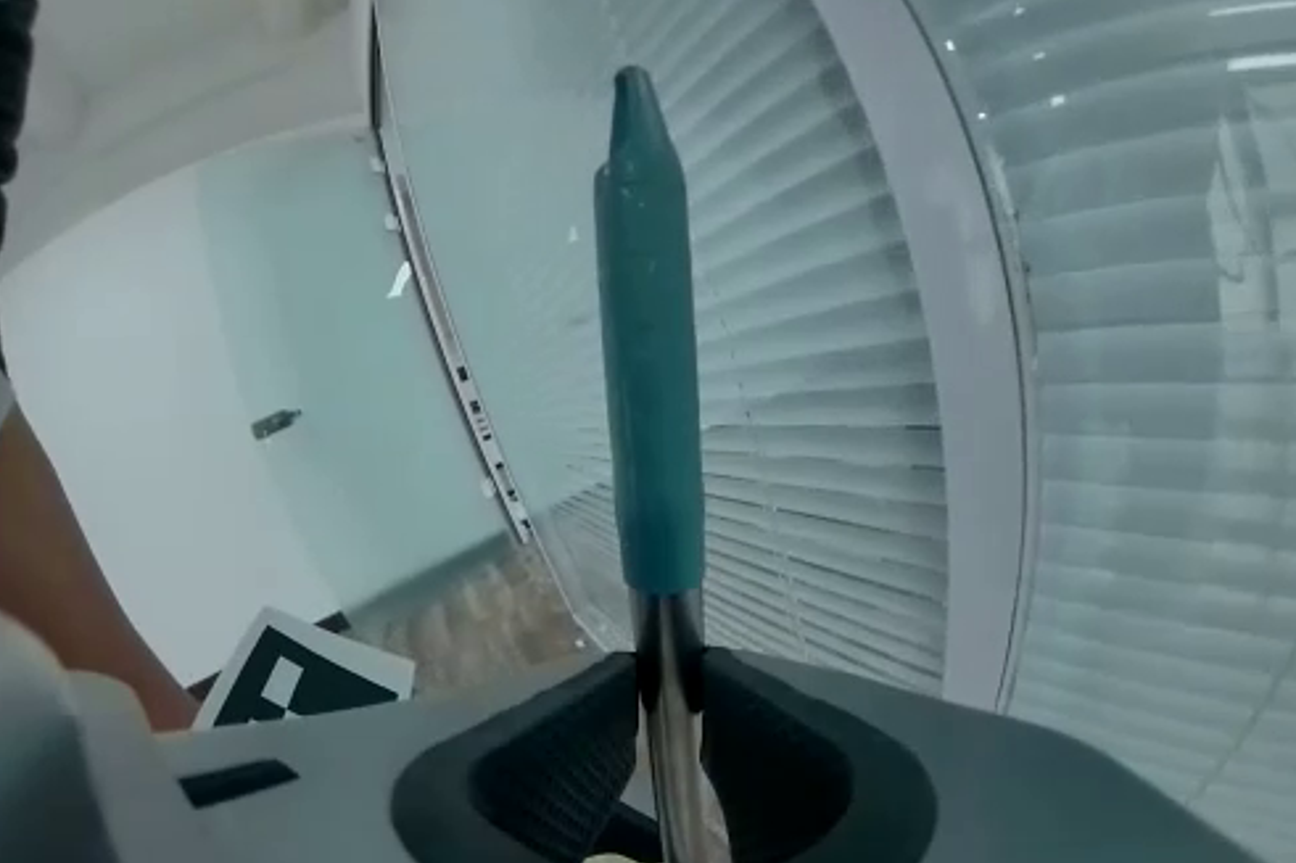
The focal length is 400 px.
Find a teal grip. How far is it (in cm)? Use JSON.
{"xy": [640, 201], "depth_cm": 7.6}
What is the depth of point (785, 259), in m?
0.205
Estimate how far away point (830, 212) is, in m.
0.173
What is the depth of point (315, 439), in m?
1.483
